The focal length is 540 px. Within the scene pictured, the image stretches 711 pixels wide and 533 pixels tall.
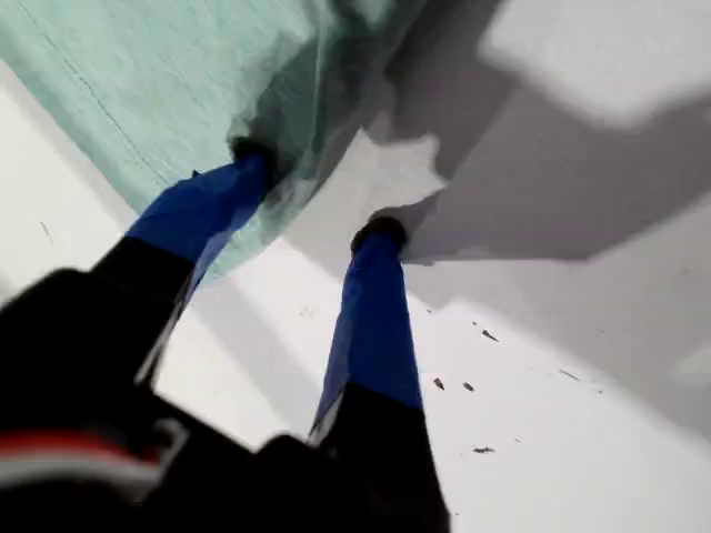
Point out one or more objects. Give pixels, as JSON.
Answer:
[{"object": "tshirt", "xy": [146, 78]}]

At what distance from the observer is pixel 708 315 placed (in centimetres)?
12.2
